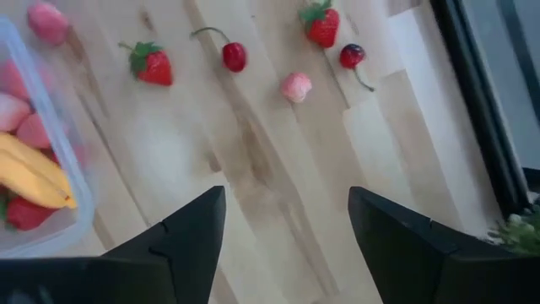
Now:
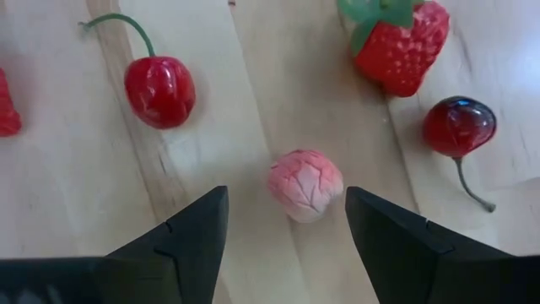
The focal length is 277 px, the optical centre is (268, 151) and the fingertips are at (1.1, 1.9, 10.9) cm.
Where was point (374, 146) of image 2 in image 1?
[321, 69]
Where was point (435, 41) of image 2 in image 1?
[335, 24]
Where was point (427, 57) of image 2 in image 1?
[333, 29]
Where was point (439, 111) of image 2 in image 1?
[343, 50]
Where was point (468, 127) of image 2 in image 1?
[355, 56]
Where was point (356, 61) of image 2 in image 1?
[309, 35]
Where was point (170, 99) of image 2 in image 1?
[239, 59]
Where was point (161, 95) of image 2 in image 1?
[236, 58]
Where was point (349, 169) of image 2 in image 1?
[313, 79]
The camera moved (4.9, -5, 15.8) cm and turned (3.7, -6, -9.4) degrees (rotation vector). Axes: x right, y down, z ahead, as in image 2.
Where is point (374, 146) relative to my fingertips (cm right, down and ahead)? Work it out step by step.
Same point in image 1: (321, 69)
Lens distortion: small
Corrected for the turn = (321, 69) rotated by (-3.7, 6, 9.4) degrees = (362, 98)
Parallax in y = 98 - 146 = -48 px
Pixels from centre = 98 - 151 = -53 px
Depth = (focal length * move down - pixels from centre * move ahead) / parallax = (277 * (-5) - (-53) * 15.8) / (-48) = (-1385 - (-837.4)) / (-48) = -547.6 / (-48) = 11.4 cm
Right of the camera = (x - centre x) * depth / focal length = (374 - 268) * 11.4 / 277 = 4.4 cm
Down from the camera = (y - centre y) * depth / focal length = (146 - 151) * 11.4 / 277 = -0.2 cm
From the fingertips = (right, down, depth) - fingertips = (4.4, -0.2, 11.4) - (1.1, 1.9, 10.9) = (3.3, -2.1, 0.5) cm
If I closed now, would that point be between the fingertips? no
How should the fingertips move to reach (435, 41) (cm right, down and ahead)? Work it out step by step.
Same point in image 1: (335, 24)
Lens distortion: small
Corrected for the turn = (335, 24) rotated by (-3.7, 6, 9.4) degrees = (383, 56)
Parallax in x = 383 - 435 = -52 px
Pixels from centre = 383 - 268 = 115 px
Depth = (focal length * move right - pixels from centre * move ahead) / parallax = (277 * 4.9 - 115 * 15.8) / (-52) = (1357.3 - 1817) / (-52) = -459.7 / (-52) = 8.8 cm
Right of the camera = (x - centre x) * depth / focal length = (435 - 268) * 8.8 / 277 = 5.3 cm
Down from the camera = (y - centre y) * depth / focal length = (41 - 151) * 8.8 / 277 = -3.5 cm
From the fingertips = (right, down, depth) - fingertips = (5.3, -3.5, 8.8) - (1.1, 1.9, 10.9) = (4.2, -5.4, -2.1) cm
If I closed now, would that point be between the fingertips? no
